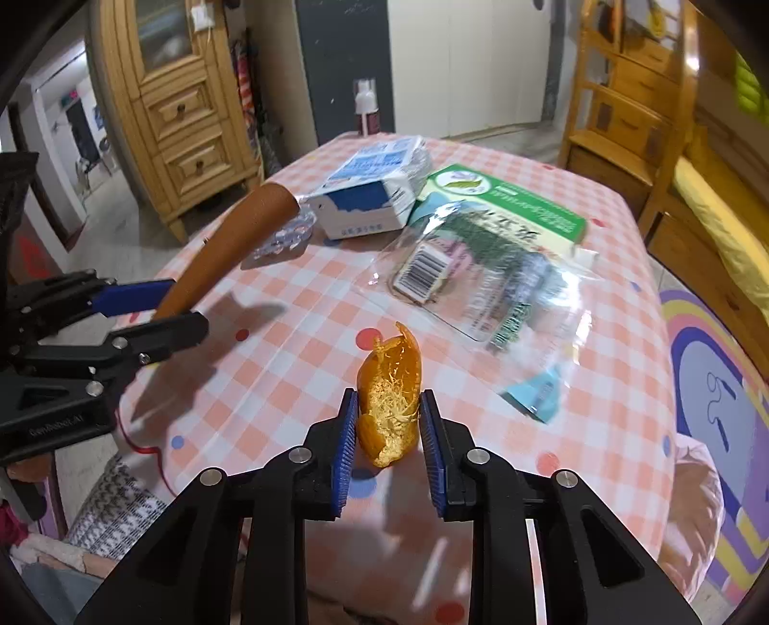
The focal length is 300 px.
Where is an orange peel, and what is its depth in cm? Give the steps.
Pixel: (392, 404)
Endpoints: (359, 395), (419, 395)
Size in the image = 419 - 359 = 60 px
Physical size: about 2.3 cm
Distance = focal length * physical size / size in the image = 300 * 2.3 / 60 = 11.5 cm
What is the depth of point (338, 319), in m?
0.17
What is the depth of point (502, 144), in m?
1.44
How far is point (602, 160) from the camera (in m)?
0.86
